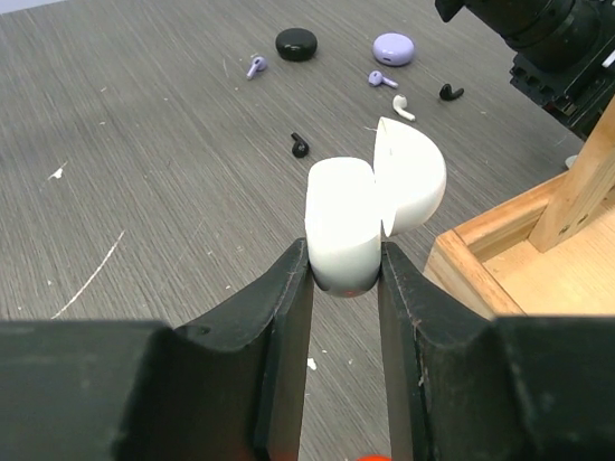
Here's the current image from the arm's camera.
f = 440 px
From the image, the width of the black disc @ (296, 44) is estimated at 4.7 centimetres.
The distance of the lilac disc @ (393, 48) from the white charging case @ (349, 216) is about 43.0 centimetres.
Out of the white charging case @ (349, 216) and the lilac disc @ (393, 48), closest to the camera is the white charging case.
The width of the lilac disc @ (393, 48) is 4.9 centimetres.
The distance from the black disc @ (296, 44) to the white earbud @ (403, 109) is 14.7 centimetres.
